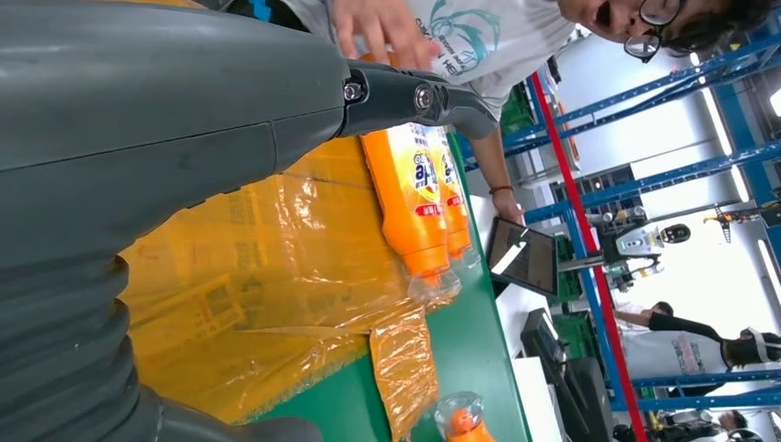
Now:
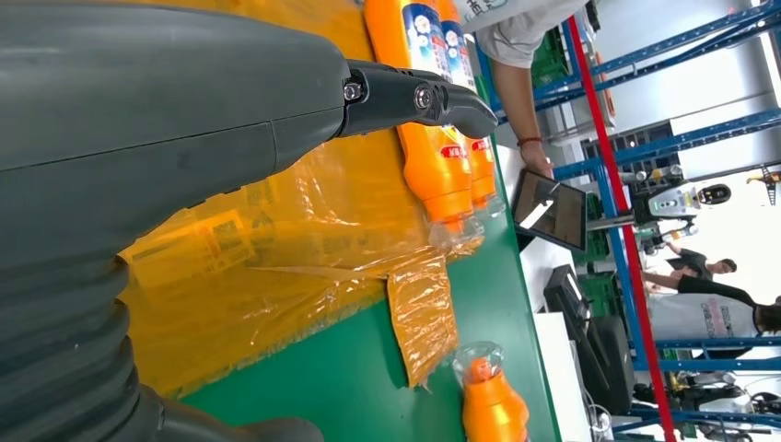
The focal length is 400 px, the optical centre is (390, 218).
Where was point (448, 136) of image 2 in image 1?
[422, 196]
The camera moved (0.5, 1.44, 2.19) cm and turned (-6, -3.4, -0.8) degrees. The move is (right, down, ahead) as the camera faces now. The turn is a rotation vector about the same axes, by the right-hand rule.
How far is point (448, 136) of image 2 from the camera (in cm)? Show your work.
Match in image 1: (422, 196)
Lens distortion: small
With the camera's turn undone = (422, 196) rotated by (6, 3.4, 0.8) degrees = (447, 154)
Parallax in y = 154 - 136 = 18 px
Pixels from centre = 154 - 218 = -64 px
Depth = (focal length · move down - pixels from centre · move ahead) / parallax = (400 · 1.44 - (-64) · 2.19) / 18 = (576 - (-140.16)) / 18 = 716.16 / 18 = 39.8 cm
